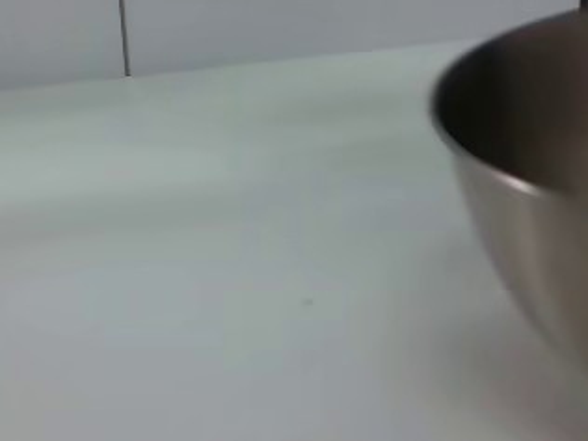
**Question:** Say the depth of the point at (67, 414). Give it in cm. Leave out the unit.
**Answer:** 52.1

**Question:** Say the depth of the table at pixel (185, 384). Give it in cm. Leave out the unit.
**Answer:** 54.2

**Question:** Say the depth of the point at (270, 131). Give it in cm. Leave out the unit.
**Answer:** 84.1

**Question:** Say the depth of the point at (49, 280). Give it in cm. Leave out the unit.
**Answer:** 63.2

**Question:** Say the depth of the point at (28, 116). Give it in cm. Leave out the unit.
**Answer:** 88.0

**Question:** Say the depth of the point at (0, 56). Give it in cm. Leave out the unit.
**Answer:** 92.3

